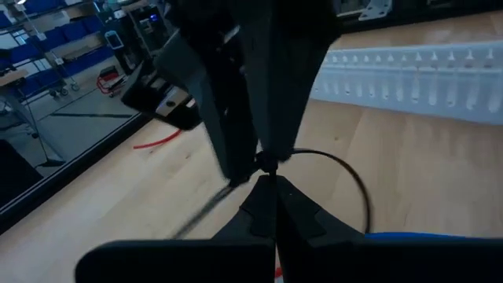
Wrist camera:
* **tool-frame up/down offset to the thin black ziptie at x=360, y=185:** 1.8 in down.
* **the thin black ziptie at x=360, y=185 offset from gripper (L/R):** 3.0 in to the right.
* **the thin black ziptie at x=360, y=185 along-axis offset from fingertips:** 3.3 in.
